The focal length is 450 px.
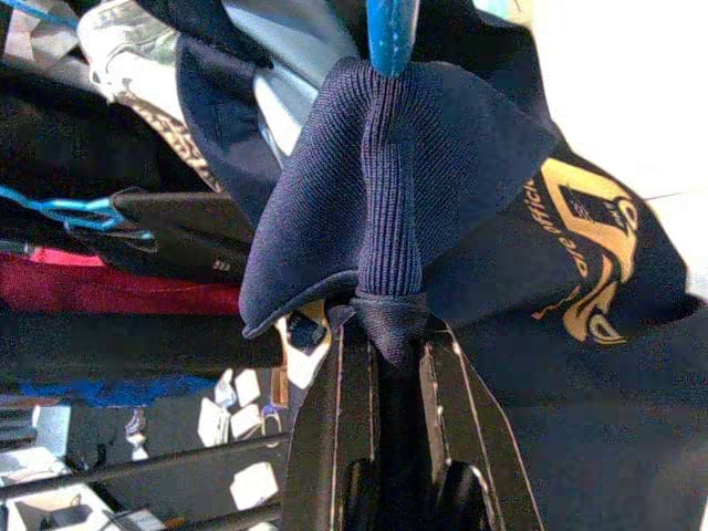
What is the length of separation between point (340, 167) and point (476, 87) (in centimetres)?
3.6

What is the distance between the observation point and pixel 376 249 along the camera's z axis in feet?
0.268

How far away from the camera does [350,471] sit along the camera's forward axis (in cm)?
6.4

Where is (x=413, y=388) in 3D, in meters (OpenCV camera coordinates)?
(0.011, 0.023, 0.083)

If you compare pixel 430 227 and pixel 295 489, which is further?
pixel 430 227

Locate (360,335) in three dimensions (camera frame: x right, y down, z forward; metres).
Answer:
(0.001, 0.014, 0.086)

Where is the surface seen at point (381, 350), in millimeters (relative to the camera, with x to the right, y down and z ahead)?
(5, 16, 84)

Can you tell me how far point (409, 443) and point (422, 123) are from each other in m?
0.058

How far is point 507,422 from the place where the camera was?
7.1cm

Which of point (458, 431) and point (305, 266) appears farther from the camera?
point (305, 266)

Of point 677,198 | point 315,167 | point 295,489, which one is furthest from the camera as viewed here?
point 677,198

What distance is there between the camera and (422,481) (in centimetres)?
7.6

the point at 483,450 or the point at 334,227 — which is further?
the point at 334,227

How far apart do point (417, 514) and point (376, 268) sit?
42 mm

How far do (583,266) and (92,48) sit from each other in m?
0.382

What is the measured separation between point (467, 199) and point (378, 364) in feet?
0.140

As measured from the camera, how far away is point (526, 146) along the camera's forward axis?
113 mm

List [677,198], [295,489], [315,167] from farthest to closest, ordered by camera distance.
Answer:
[677,198] > [315,167] > [295,489]

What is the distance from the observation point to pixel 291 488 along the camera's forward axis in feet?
0.210

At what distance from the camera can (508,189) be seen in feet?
0.360

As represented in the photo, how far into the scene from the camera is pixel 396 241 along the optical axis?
0.081 metres

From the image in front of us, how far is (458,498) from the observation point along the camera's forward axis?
2.60 inches

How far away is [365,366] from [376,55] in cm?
5.3
